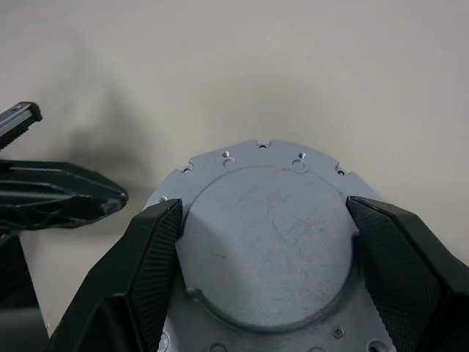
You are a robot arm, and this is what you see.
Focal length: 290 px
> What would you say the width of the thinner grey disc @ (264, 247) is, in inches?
The span of the thinner grey disc @ (264, 247) from edge to edge is 2.0 inches.
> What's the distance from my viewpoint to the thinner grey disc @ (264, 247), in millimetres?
The range from the camera to the thinner grey disc @ (264, 247) is 88 millimetres.
